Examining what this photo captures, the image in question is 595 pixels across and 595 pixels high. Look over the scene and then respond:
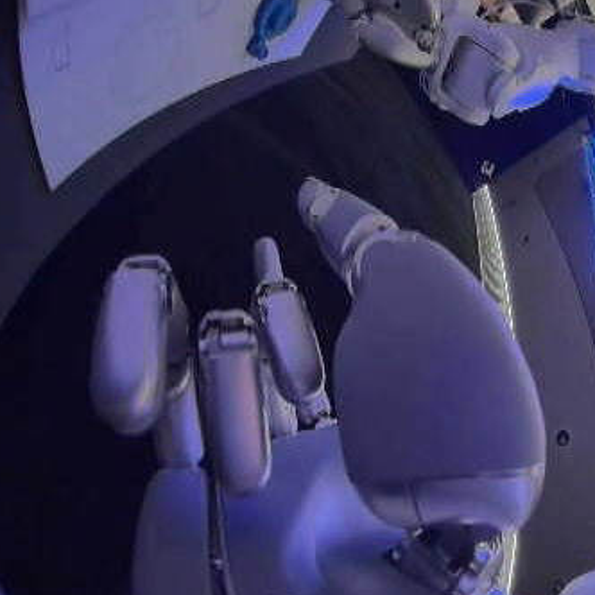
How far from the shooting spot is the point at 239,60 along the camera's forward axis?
0.751 ft

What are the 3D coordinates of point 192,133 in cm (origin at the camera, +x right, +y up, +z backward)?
(-14.3, 16.8, -27.8)

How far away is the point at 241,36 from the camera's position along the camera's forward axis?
0.197m

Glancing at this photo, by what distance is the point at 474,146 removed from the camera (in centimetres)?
212.8

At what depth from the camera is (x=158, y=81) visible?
0.158m

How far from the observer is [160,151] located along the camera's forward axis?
9.71 inches

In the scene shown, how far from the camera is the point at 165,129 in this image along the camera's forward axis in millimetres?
233

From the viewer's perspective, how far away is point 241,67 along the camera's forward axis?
243 mm

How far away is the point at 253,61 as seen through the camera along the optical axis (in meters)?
0.255

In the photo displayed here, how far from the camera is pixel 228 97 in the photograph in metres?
0.299

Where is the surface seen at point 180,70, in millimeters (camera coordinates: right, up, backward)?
(-113, 159, -170)
